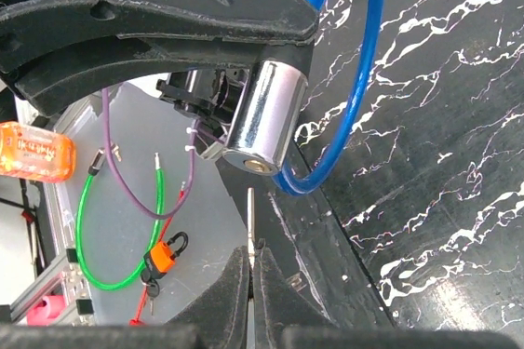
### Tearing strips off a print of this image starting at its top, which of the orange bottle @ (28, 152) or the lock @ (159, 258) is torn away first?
the orange bottle

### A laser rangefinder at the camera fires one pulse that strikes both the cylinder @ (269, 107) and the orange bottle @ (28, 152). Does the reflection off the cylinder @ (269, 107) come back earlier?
yes

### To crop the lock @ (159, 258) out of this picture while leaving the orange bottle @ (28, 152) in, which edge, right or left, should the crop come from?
right

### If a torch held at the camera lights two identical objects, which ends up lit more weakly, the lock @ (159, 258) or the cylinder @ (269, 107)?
the lock

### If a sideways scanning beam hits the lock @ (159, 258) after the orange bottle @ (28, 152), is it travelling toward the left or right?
right

